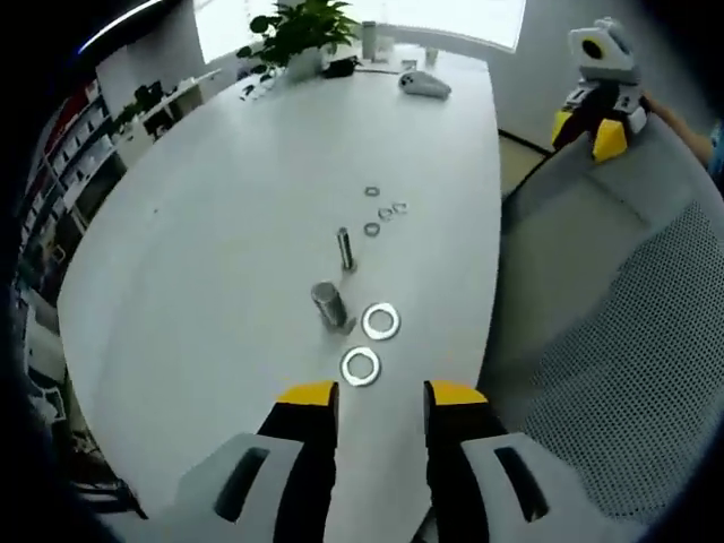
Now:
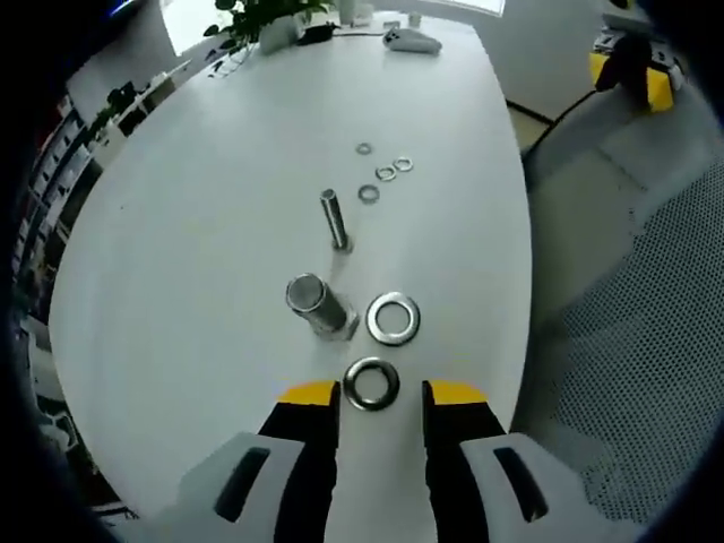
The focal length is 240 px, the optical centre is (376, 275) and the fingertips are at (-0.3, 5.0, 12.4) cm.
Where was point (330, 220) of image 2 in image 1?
[342, 249]
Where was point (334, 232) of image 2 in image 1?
[343, 257]
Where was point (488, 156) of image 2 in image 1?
[472, 203]
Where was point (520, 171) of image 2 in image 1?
[499, 214]
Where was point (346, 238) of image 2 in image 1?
[352, 261]
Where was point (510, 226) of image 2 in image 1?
[481, 262]
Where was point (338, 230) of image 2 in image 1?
[347, 256]
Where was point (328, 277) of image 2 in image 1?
[337, 289]
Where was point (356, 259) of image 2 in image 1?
[359, 278]
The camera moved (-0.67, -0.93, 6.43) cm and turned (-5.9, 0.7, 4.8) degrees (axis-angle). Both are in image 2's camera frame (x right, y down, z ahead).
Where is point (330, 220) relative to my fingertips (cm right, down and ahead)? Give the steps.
In image 1: (342, 249)
Lens distortion: small
With the camera's turn undone = (342, 249) rotated by (5.9, -0.7, -4.8) degrees = (335, 227)
Shift in y = 227 - 220 = 7 px, too small to triangulate
Estimated depth ≈ 14.2 cm
Right of the camera ≈ -2.8 cm
Down from the camera ≈ -3.4 cm
Offset = (right, down, depth) - fingertips = (-2.8, -3.4, 14.2) - (-0.3, 5.0, 12.4) = (-2.5, -8.4, 1.8) cm
Between the fingers? no
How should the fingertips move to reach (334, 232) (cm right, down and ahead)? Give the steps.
In image 1: (343, 257)
Lens distortion: small
With the camera's turn undone = (343, 257) rotated by (5.9, -0.7, -4.8) degrees = (337, 235)
Shift in x = 337 - 334 = 3 px, too small to triangulate
Estimated depth ≈ 15.7 cm
Right of the camera = (x - centre x) · depth / focal length = (334 - 376) · 15.7 / 240 = -2.7 cm
Down from the camera = (y - centre y) · depth / focal length = (232 - 275) · 15.7 / 240 = -2.8 cm
Offset = (right, down, depth) - fingertips = (-2.7, -2.8, 15.7) - (-0.3, 5.0, 12.4) = (-2.4, -7.8, 3.3) cm
Between the fingers? no
